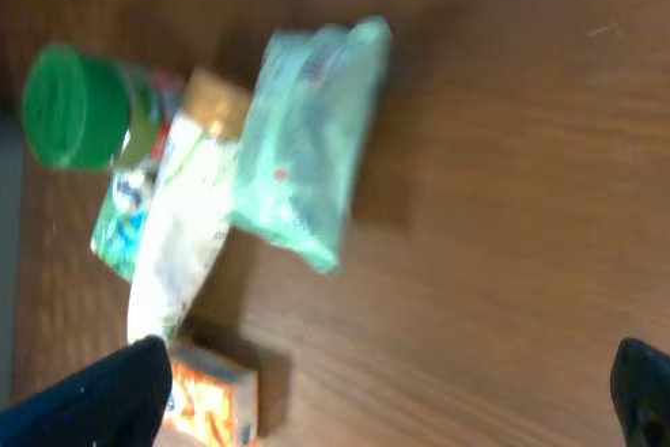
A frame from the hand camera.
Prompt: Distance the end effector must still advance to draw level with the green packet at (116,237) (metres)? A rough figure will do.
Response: 0.19 metres

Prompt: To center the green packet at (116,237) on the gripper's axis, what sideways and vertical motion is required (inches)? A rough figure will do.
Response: left: 7 inches and down: 3 inches

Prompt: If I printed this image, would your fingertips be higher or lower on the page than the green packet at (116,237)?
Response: lower

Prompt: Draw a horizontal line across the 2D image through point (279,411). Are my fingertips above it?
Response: yes

